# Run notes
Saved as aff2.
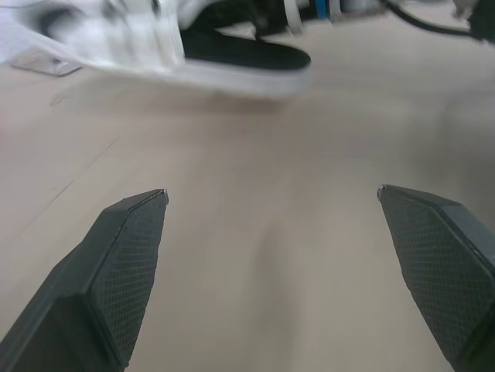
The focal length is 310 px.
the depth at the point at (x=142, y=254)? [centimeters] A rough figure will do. Approximately 8 cm
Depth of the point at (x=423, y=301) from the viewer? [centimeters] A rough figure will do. Approximately 8 cm
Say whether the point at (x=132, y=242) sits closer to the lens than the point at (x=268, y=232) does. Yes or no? Yes
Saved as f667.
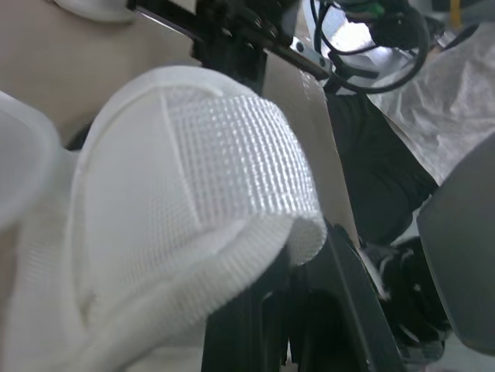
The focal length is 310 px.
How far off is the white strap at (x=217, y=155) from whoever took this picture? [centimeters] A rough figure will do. Approximately 6 cm
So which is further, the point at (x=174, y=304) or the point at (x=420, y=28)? The point at (x=420, y=28)
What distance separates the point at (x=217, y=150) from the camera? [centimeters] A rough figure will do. Approximately 6 cm
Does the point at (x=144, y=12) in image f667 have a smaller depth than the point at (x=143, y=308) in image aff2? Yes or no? No
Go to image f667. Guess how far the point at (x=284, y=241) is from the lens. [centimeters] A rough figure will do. Approximately 6 cm
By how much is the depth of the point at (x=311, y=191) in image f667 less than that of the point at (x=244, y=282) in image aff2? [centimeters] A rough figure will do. 10 cm
